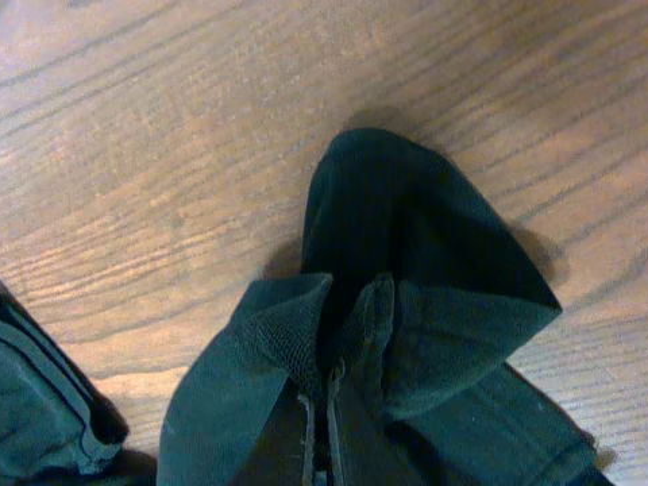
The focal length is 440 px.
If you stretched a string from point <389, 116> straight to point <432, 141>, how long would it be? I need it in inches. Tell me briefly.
About 0.9 inches.
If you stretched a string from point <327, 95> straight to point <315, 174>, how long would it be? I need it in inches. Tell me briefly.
About 1.6 inches.
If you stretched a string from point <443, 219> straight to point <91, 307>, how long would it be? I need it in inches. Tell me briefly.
About 9.0 inches.
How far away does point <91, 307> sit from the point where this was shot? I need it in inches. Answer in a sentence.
I'd say 11.1 inches.
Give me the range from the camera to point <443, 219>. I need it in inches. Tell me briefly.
Maybe 7.7 inches.
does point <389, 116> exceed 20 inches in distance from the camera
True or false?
false
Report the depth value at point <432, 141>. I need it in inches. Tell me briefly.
Depth: 8.0 inches.
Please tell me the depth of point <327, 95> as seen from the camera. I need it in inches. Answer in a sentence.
I'd estimate 8.5 inches.
